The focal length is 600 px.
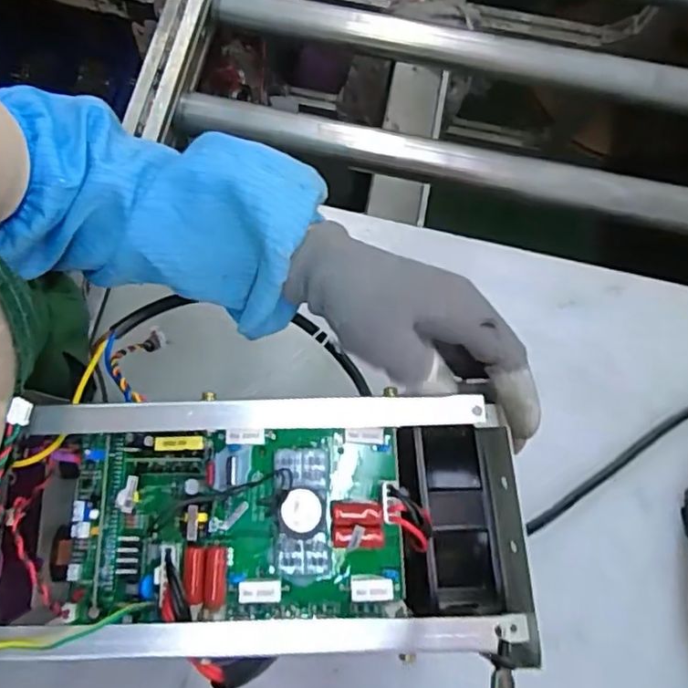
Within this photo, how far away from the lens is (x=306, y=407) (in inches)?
12.60

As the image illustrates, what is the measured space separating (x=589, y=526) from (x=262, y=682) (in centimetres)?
29.8

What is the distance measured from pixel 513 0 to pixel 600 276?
622 millimetres

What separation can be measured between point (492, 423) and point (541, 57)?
51.9cm

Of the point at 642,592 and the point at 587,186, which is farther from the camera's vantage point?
the point at 587,186

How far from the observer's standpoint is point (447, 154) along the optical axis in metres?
0.634

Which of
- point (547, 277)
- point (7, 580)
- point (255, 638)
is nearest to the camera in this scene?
point (255, 638)

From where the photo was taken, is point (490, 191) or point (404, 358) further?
point (490, 191)

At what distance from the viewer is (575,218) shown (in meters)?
0.675

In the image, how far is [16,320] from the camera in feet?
0.861

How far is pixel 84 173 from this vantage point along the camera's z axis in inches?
12.00

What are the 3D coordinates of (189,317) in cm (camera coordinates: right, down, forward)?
(-14.6, -2.8, 55.4)

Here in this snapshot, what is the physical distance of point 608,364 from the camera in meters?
0.594

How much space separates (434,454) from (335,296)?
4.61 inches

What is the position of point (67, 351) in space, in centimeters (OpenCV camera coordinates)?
(-22.7, 0.5, 48.0)

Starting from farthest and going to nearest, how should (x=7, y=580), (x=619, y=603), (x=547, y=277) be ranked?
(x=547, y=277), (x=619, y=603), (x=7, y=580)

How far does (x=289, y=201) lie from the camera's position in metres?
0.313

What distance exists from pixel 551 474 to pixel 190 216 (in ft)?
1.296

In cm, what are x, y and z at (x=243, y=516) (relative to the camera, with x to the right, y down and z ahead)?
(-5.8, 9.3, 35.1)

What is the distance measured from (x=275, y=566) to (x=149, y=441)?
96mm

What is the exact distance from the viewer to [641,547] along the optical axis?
55.4cm

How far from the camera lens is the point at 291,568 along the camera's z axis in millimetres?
343
